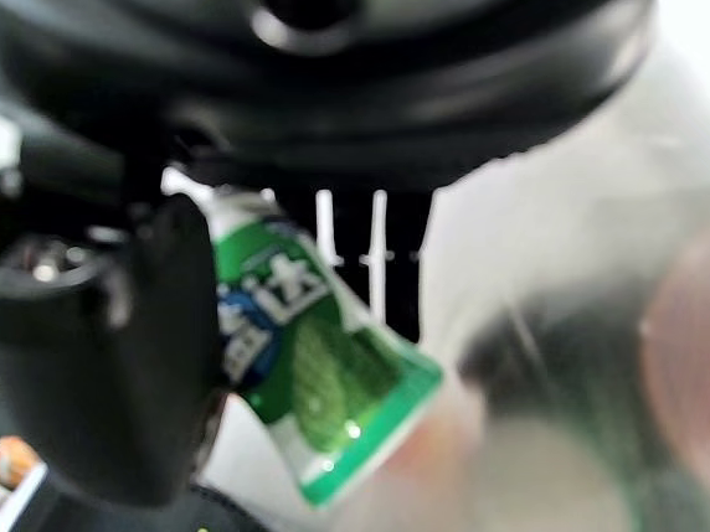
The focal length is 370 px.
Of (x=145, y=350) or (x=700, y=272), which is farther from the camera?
(x=700, y=272)

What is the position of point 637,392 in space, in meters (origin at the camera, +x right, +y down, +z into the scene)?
(0.082, 0.037, 0.109)

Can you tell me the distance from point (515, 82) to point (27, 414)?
0.324ft

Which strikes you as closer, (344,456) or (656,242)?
(344,456)

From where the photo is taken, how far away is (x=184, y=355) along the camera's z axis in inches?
2.92

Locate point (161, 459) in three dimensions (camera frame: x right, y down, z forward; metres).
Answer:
(-0.039, 0.039, 0.074)

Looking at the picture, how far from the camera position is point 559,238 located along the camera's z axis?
142mm

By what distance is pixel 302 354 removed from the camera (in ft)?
0.295

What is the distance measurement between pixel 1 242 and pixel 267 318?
51 mm

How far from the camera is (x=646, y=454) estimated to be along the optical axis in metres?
0.104

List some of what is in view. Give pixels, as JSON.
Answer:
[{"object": "green container", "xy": [313, 380]}]

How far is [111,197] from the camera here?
6.0 cm

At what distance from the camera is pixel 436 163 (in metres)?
0.070

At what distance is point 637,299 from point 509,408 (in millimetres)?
55

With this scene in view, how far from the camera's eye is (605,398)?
0.115 meters

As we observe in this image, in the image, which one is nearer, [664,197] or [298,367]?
[298,367]

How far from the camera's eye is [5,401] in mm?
67
